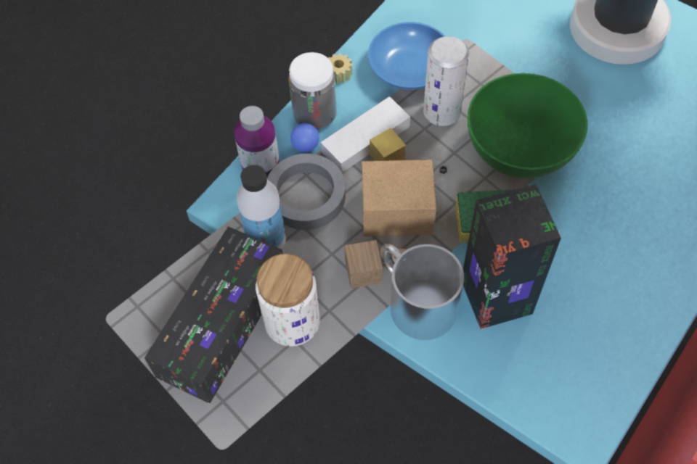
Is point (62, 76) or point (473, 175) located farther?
point (62, 76)

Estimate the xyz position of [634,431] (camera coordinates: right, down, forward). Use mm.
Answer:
(556, 387, 1776)

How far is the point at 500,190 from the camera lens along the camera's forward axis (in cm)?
123.3

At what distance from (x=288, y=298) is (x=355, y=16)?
143.8 centimetres

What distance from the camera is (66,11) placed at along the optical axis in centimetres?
234.6

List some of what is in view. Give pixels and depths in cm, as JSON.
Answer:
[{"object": "jar", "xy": [313, 90], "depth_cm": 121.0}, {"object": "box", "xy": [398, 198], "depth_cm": 115.1}]

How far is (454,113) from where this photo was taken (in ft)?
4.145

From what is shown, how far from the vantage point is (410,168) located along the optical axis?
117.3 centimetres

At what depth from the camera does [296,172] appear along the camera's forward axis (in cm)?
124.9

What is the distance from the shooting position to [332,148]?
1244 mm

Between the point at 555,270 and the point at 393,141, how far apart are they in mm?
273

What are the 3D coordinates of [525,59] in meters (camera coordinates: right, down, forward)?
(0.260, -0.254, 1.344)

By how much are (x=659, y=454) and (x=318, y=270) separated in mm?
475

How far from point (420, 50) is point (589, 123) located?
0.879 feet

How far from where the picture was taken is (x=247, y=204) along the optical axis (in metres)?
1.091

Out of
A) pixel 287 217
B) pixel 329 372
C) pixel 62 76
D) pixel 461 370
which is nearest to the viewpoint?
pixel 461 370

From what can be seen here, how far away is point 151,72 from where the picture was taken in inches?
88.21

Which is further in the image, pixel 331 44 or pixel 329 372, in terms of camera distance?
pixel 331 44
